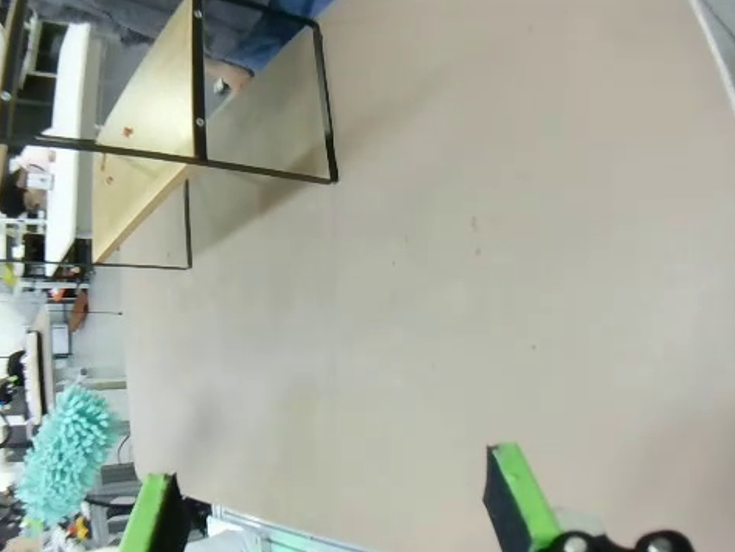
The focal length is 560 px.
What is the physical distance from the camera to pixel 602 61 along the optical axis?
0.347 metres

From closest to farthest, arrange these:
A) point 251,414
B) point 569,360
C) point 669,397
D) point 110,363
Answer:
point 669,397 < point 569,360 < point 251,414 < point 110,363

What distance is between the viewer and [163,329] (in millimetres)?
960

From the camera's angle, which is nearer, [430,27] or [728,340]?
[728,340]

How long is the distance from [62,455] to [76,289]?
4768 mm

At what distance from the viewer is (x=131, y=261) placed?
112.4 cm

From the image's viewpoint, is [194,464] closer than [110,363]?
Yes

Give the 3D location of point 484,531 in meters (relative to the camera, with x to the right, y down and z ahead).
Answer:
(0.097, 0.203, 0.411)

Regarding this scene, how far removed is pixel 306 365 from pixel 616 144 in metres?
0.401

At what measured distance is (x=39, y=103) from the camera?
5229 millimetres

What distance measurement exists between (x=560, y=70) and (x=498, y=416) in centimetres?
26.2

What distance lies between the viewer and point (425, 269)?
1.563 ft

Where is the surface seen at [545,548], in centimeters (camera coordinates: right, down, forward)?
(3.6, 5.3, 9.8)

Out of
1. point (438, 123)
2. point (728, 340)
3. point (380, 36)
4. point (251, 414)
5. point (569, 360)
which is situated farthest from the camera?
point (251, 414)

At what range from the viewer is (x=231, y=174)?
0.765 metres

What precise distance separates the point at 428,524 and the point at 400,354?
0.511 feet

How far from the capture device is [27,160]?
204.4cm

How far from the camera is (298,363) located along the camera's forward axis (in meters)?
0.624

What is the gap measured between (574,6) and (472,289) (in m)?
0.234

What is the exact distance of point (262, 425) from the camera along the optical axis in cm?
68.1

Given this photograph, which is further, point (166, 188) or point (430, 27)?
point (166, 188)

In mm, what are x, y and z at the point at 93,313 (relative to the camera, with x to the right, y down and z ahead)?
(-2553, 343, 4783)

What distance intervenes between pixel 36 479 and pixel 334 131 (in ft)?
2.091
